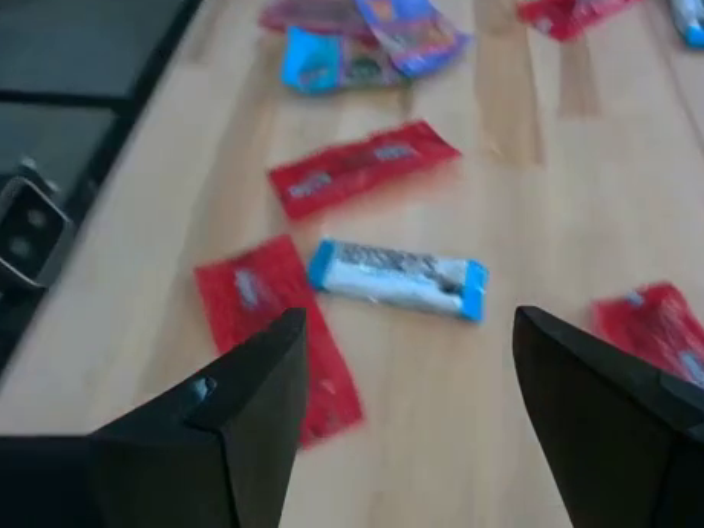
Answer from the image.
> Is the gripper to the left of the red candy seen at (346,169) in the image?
nope
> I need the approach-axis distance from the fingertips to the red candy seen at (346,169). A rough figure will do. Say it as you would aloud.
twenty centimetres
